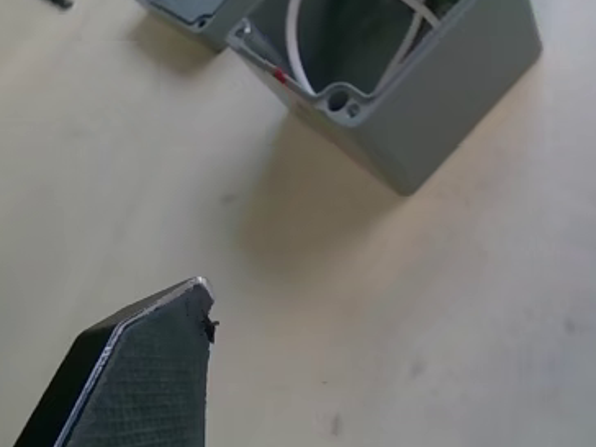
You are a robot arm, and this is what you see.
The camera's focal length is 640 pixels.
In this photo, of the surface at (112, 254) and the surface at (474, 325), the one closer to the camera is the surface at (474, 325).
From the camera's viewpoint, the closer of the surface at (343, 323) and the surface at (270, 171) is the surface at (343, 323).
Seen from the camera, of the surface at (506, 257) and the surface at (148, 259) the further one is the surface at (148, 259).
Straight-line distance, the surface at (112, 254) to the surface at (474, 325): 144 mm.
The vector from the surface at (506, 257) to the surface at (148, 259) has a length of 127 mm.
